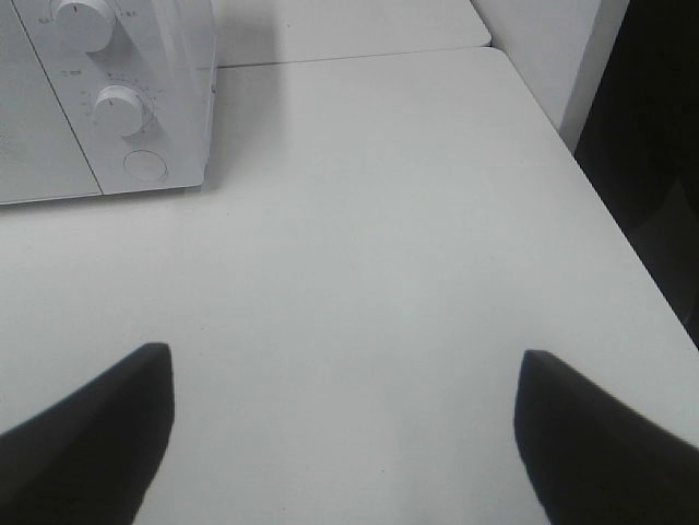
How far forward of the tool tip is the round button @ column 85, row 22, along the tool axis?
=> about 30.8 cm
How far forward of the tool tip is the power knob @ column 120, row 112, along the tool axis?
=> about 33.8 cm
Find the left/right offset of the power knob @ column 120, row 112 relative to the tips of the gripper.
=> left by 17.1 cm
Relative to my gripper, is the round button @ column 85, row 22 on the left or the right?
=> left
